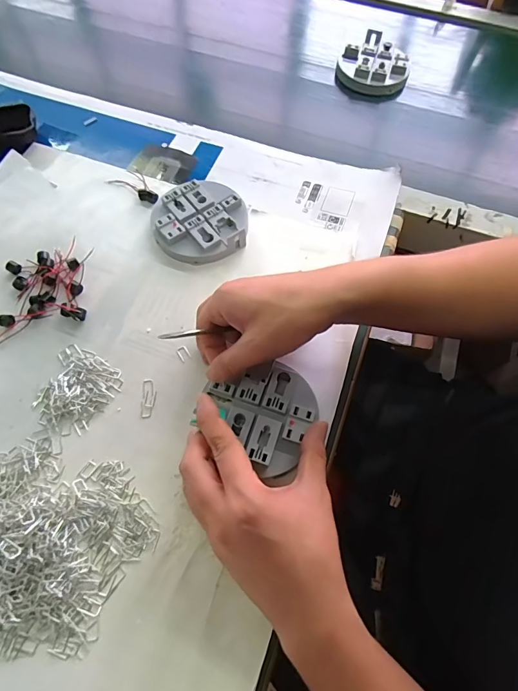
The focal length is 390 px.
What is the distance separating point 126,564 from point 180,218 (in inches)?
12.75

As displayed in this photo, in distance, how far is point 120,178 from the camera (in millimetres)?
456

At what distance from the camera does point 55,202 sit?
43.6 cm

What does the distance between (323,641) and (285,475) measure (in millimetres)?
111

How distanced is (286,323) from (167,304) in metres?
0.16

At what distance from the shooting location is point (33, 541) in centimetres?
28.3

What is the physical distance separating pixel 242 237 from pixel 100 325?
169 mm

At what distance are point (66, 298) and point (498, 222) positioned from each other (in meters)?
0.48

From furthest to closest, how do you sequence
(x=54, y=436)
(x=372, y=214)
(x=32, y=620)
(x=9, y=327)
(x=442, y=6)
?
(x=442, y=6)
(x=372, y=214)
(x=9, y=327)
(x=54, y=436)
(x=32, y=620)

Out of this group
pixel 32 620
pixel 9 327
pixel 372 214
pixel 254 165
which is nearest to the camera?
pixel 32 620

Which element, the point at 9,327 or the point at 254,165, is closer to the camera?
the point at 9,327

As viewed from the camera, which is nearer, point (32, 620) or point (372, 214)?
point (32, 620)

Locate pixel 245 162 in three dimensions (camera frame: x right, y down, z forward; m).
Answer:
(-0.017, -0.225, 0.474)

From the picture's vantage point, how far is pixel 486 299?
307mm

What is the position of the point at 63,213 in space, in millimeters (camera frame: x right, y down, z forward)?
(-217, -147, 428)

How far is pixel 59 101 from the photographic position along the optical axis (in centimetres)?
51.3

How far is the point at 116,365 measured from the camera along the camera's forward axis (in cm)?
36.0

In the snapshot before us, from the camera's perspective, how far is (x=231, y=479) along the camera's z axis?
0.26 metres

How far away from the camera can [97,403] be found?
13.53 inches

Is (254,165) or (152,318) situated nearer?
(152,318)

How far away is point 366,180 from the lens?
1.493 feet

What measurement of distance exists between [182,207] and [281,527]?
0.33m

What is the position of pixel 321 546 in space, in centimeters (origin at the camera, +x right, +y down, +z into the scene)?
(4.0, 13.0, 24.9)
